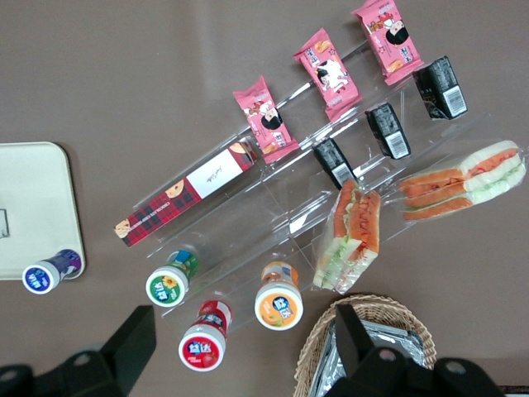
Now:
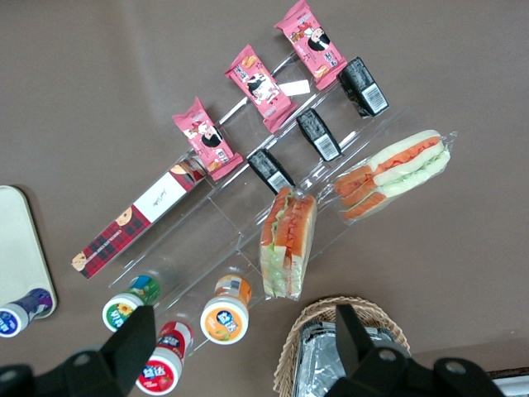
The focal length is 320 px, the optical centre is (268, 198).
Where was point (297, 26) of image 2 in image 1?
[378, 16]
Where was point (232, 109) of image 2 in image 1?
[294, 93]
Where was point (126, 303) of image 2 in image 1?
[171, 277]
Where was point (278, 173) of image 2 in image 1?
[343, 164]
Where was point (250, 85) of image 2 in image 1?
[319, 71]
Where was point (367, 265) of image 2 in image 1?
[402, 267]
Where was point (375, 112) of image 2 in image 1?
[453, 116]
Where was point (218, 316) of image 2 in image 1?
[274, 301]
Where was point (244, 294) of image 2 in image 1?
[295, 282]
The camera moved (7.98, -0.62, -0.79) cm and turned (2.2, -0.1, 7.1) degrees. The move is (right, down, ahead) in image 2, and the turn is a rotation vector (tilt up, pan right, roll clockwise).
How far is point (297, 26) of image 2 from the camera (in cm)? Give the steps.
Same point in image 1: (378, 16)
Lens distortion: small
With the camera's turn undone = (378, 16) rotated by (-2.2, 0.1, -7.1) degrees = (354, 20)
Shift in x = 354 - 297 = 57 px
Pixels from centre = 354 - 268 = 86 px
Depth = (focal length * move right - pixels from centre * move ahead) / shift = (320 * 7.98 - 86 * (-0.79)) / 57 = (2553.6 - (-67.94)) / 57 = 2621.54 / 57 = 46.0 cm
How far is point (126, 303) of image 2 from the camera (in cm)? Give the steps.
Same point in image 1: (171, 277)
Lens distortion: small
With the camera's turn undone = (171, 277) rotated by (-2.2, 0.1, -7.1) degrees = (182, 302)
Shift in x = 182 - 126 = 56 px
Pixels from centre = 182 - 268 = -86 px
Depth = (focal length * move right - pixels from centre * move ahead) / shift = (320 * 7.98 - (-86) * (-0.79)) / 56 = (2553.6 - 67.94) / 56 = 2485.66 / 56 = 44.4 cm
